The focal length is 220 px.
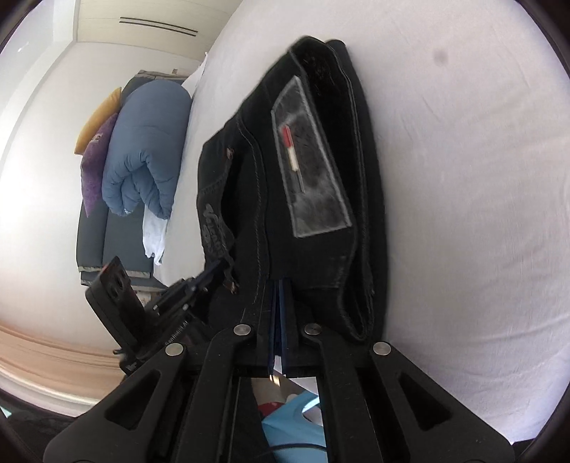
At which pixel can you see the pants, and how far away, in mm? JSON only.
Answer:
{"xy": [320, 199], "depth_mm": 108}

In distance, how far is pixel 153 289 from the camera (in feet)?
5.336

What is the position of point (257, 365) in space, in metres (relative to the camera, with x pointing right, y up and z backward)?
(-0.008, -0.043, -0.064)

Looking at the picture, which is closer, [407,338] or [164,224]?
[407,338]

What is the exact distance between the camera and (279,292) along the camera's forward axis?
111 mm

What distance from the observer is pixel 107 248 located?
1.447 m

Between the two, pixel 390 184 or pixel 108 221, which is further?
pixel 108 221

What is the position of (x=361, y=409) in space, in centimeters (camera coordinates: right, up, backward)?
(2.0, -4.5, -4.1)

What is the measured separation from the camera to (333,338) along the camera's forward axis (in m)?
0.073

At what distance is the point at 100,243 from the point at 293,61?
2035 millimetres

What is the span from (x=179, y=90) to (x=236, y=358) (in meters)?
1.548

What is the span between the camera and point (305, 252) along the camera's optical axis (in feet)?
0.391

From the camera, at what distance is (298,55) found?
119 millimetres

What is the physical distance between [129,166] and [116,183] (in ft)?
0.593

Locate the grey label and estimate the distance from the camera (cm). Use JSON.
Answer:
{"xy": [310, 167], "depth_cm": 11.1}

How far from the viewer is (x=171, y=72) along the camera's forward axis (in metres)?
2.186

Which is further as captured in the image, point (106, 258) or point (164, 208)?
point (106, 258)

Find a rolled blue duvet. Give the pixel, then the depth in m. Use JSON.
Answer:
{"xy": [146, 156], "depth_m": 0.782}

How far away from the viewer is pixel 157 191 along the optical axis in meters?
0.986

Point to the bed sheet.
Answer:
(463,213)

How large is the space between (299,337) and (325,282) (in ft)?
0.113
